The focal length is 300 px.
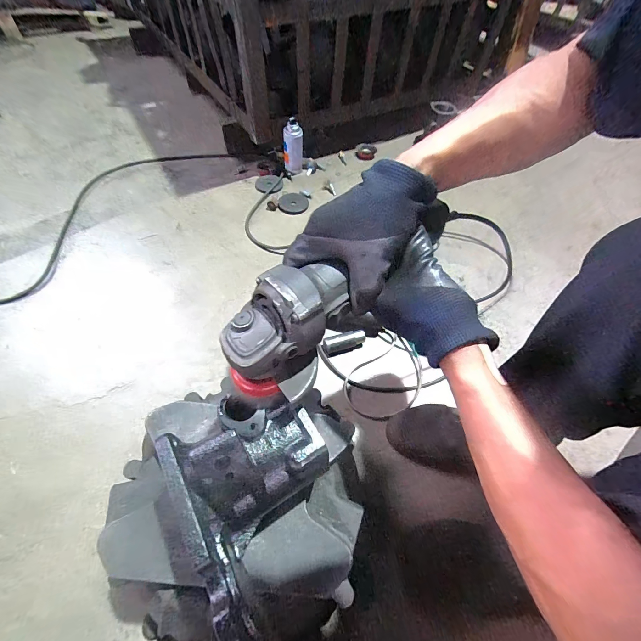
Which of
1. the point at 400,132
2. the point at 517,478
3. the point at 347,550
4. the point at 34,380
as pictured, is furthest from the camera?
the point at 400,132

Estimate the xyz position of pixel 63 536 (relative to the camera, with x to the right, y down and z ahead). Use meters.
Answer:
(-0.388, 0.326, 0.456)

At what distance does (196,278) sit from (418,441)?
0.61m

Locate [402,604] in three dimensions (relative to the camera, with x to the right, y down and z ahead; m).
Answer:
(0.118, 0.411, 0.437)

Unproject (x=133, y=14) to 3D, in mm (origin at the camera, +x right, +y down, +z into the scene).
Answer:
(-1111, -1821, 1800)

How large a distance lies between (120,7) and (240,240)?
211.4cm

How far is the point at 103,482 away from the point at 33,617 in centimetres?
16.4

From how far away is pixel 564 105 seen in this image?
0.27 m

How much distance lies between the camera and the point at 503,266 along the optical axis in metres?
0.82

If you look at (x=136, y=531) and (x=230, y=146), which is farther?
(x=230, y=146)

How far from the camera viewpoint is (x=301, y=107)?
2.964 ft

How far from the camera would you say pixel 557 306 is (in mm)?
323

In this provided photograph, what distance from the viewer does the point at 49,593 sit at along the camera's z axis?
16.58 inches

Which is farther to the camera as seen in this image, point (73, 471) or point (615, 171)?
point (615, 171)

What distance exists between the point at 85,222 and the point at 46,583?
0.82m

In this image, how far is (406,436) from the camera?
0.55 meters

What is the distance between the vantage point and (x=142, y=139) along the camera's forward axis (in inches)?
43.41

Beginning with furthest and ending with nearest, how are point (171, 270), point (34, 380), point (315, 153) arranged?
1. point (315, 153)
2. point (171, 270)
3. point (34, 380)

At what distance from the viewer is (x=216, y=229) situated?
869mm

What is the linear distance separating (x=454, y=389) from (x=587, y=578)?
126 millimetres

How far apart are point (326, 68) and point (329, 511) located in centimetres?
112.2

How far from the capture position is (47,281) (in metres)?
0.73

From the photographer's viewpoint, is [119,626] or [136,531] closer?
[136,531]
